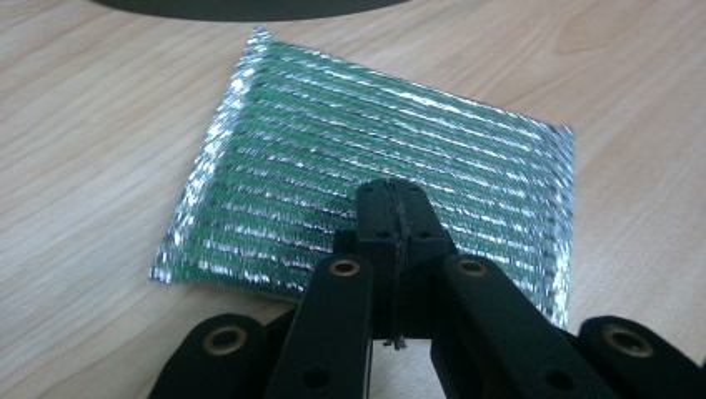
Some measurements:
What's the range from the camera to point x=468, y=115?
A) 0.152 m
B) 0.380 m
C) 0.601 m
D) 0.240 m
A)
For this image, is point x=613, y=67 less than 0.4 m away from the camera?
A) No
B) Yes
B)
